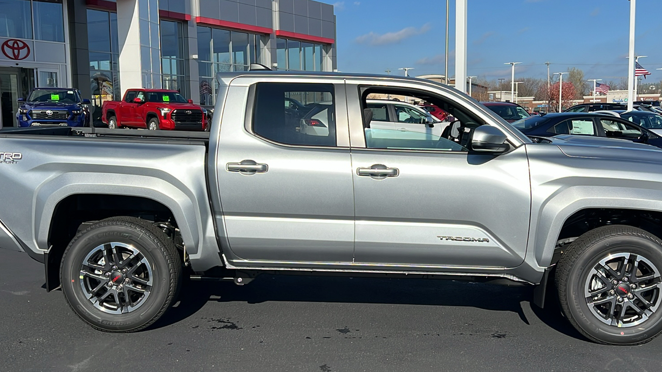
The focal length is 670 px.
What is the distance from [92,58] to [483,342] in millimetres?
34134

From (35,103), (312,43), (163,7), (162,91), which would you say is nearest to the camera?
(35,103)

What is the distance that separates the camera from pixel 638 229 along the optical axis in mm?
4578

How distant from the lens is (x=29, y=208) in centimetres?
481

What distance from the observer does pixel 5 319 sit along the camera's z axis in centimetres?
517

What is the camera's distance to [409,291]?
6006 mm

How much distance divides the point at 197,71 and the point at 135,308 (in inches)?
1521

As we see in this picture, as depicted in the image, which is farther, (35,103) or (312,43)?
(312,43)

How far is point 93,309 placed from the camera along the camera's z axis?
189 inches

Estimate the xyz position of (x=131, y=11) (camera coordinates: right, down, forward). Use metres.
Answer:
(-9.80, -8.60, 33.04)

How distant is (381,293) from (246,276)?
1.49 meters

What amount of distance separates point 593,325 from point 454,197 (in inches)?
52.0

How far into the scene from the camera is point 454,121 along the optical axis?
5137 mm

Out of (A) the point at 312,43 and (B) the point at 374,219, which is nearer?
(B) the point at 374,219

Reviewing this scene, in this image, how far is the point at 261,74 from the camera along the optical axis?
488 centimetres

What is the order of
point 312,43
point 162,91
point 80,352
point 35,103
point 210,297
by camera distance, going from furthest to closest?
point 312,43 > point 162,91 > point 35,103 > point 210,297 > point 80,352

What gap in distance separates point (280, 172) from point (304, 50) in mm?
47375

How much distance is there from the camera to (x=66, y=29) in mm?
32530

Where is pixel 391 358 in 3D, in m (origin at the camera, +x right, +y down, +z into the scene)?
(0.40, 1.15, 4.40)

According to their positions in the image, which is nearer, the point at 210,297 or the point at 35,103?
the point at 210,297

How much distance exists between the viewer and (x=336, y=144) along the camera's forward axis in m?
4.70

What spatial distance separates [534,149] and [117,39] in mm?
35212

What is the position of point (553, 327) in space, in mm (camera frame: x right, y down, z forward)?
(1697, 1079, 5023)
